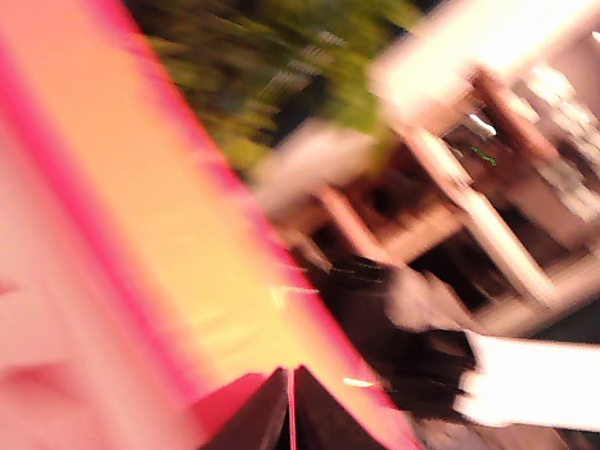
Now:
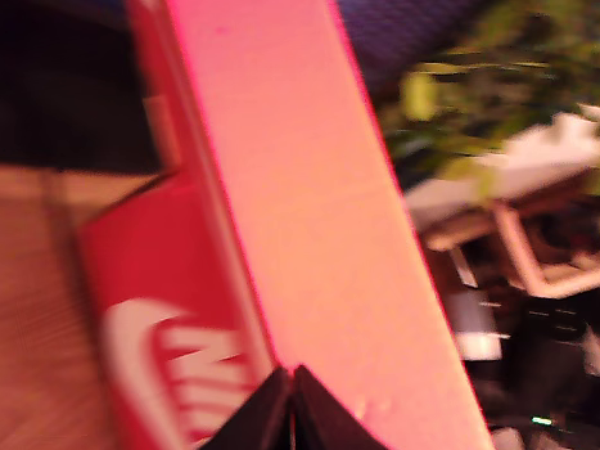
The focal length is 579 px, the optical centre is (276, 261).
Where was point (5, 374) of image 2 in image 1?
out of view
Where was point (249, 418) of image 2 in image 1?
on the gripper
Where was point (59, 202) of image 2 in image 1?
out of view
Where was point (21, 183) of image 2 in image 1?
out of view
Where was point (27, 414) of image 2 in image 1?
out of view
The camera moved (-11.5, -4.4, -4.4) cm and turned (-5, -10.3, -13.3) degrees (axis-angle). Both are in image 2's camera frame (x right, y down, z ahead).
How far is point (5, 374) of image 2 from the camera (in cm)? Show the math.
Same point in image 1: out of view, so can't triangulate
Depth ≈ 34.5 cm
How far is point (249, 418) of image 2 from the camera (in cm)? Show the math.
Same point in image 1: it moves with the camera, so can't triangulate
Depth ≈ 10.4 cm
